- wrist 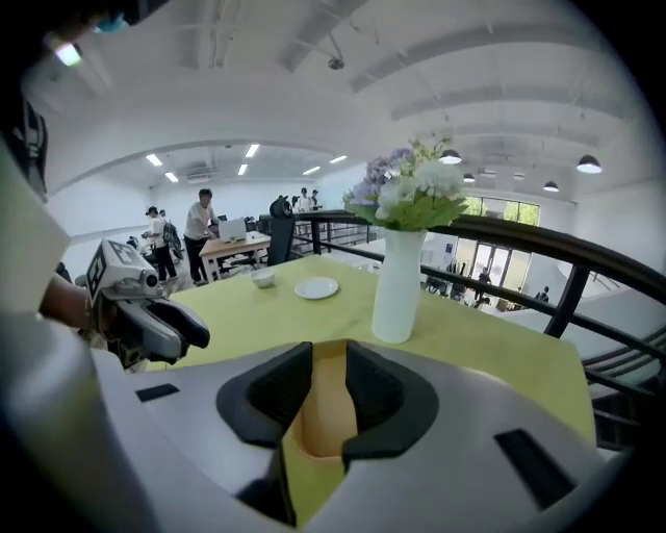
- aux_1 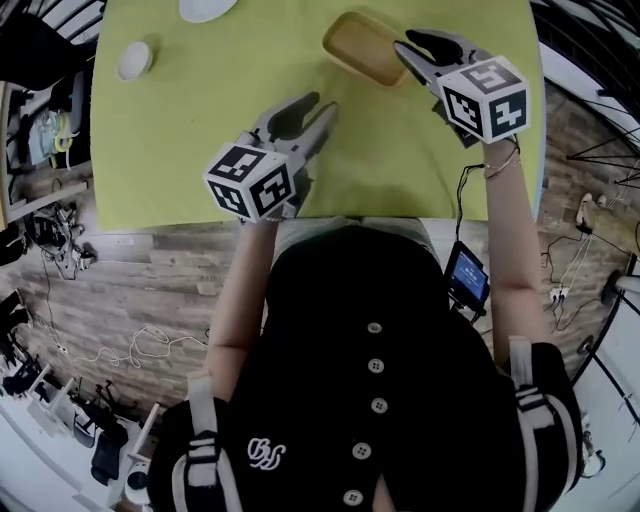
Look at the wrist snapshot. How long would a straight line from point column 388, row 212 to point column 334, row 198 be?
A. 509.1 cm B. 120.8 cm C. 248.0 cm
A. 509.1 cm
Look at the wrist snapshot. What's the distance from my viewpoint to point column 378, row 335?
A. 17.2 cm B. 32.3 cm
B. 32.3 cm
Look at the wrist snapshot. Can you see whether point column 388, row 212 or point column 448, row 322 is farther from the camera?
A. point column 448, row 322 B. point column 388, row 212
A. point column 448, row 322
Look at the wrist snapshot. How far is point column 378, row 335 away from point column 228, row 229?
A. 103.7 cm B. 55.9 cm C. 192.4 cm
C. 192.4 cm
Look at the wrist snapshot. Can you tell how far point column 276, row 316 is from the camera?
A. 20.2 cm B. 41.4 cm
B. 41.4 cm
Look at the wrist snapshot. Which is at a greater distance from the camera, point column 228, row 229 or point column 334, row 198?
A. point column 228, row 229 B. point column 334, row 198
B. point column 334, row 198
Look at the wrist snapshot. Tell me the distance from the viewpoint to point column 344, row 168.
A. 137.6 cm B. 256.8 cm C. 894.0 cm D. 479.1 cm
D. 479.1 cm
